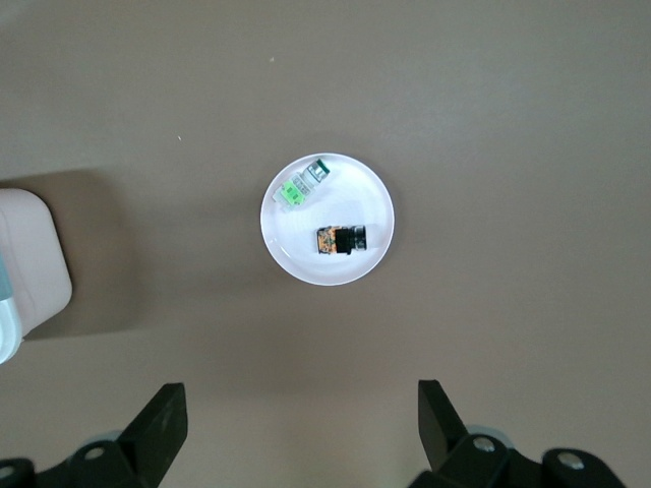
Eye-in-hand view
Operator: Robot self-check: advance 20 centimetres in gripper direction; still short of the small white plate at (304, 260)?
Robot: yes
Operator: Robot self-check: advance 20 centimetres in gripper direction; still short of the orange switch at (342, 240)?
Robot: yes
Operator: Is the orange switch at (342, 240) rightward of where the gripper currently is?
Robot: yes
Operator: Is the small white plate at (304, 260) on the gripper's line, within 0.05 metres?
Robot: yes
